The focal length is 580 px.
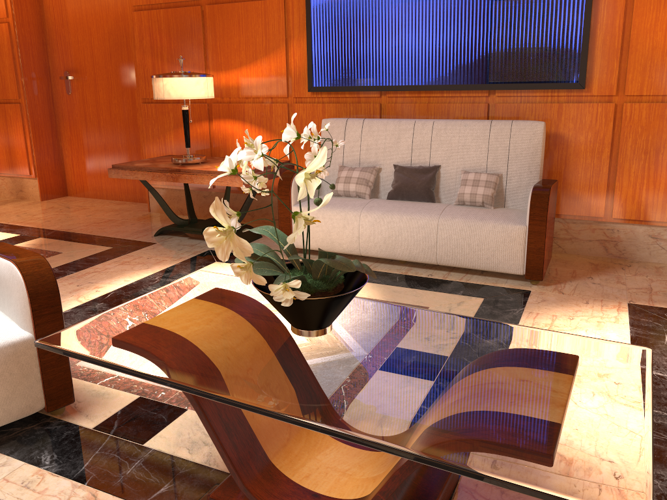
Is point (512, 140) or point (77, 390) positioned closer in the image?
point (77, 390)

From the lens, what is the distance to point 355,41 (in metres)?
4.27

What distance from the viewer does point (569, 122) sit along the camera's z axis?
3826 millimetres

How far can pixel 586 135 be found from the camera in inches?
150

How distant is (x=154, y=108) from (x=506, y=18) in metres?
3.16

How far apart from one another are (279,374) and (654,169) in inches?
127

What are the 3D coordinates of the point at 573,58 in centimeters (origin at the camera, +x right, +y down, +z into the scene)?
(153, -108, 368)

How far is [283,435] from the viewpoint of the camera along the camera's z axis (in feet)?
5.69

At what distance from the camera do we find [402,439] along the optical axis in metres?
1.17

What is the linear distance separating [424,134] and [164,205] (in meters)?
2.12

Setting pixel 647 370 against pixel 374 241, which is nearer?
pixel 647 370

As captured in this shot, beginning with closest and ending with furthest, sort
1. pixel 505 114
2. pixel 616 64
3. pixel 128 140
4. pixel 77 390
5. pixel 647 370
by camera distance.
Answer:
pixel 647 370
pixel 77 390
pixel 616 64
pixel 505 114
pixel 128 140

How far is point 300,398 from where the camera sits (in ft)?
4.34

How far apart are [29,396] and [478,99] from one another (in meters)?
3.27

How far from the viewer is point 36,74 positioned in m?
6.09

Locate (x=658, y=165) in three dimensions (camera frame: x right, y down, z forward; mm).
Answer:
(2062, -389, 3665)

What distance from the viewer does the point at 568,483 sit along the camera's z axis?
103cm

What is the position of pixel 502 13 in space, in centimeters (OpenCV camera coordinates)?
(111, -140, 380)

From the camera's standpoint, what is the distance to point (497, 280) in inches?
140

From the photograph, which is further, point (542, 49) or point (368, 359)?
point (542, 49)

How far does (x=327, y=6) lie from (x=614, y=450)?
3.85 metres

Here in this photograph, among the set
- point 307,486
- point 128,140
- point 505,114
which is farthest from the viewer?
point 128,140

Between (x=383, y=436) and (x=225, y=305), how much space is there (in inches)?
34.0
